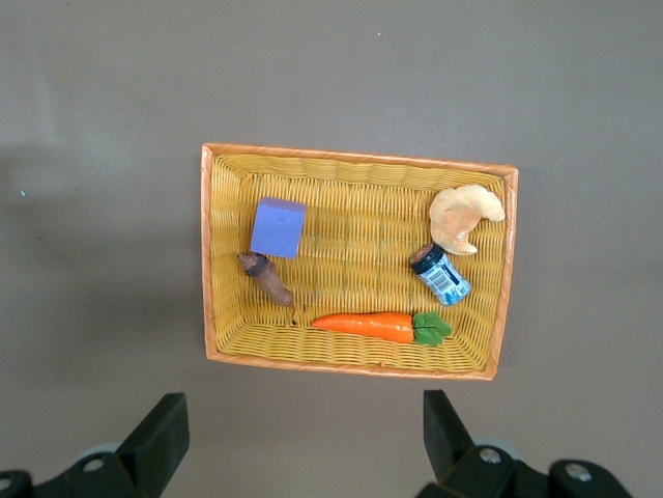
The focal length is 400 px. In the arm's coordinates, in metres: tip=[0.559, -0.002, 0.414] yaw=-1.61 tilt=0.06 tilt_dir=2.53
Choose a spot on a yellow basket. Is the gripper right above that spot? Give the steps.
Yellow basket: pixel (367, 201)
Going straight down, the gripper lands at: (332, 244)
Gap right in the image ≈ 0.048 m
Gap up in the image ≈ 0.059 m
Image right, in the arm's axes = (cos(yaw), sin(yaw)) = (cos(-1.61), sin(-1.61)) = (-0.039, -0.999)
Image up, in the arm's axes = (-sin(yaw), cos(yaw)) = (0.999, -0.039)
Move = gap right * image right + gap up * image up = 0.048 * (-0.039, -0.999) + 0.059 * (0.999, -0.039) = (0.057, -0.050) m
Goal = tip + move = (0.559, -0.002) + (0.057, -0.050) = (0.616, -0.052) m
Length of the move = sqrt(0.057^2 + (-0.050)^2) = 0.076 m
Lined up (within 0.02 m)? 0.076 >= 0.02, so no
